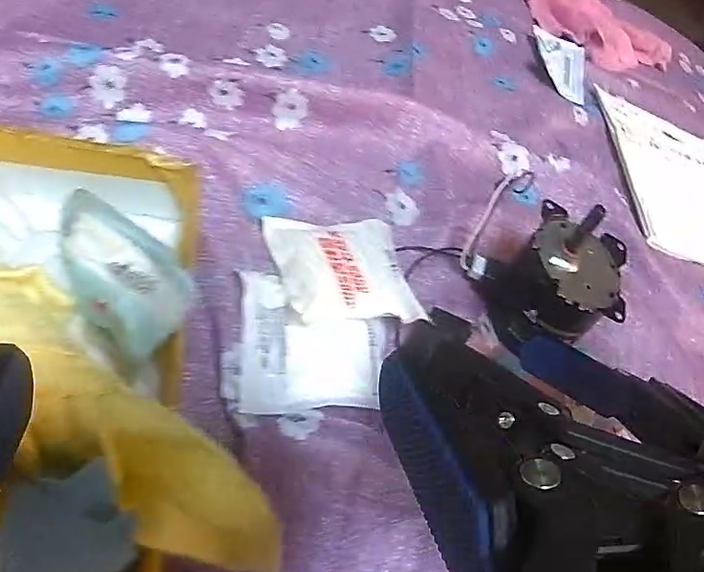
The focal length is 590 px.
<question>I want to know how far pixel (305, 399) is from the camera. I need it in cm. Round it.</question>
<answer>26</answer>
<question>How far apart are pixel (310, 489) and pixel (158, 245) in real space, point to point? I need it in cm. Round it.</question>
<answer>12</answer>
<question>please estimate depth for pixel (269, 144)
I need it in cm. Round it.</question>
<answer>33</answer>
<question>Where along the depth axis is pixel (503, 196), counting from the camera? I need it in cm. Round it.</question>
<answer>38</answer>
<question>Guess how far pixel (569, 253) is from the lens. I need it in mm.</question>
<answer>289</answer>
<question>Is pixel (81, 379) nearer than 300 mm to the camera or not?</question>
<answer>yes</answer>
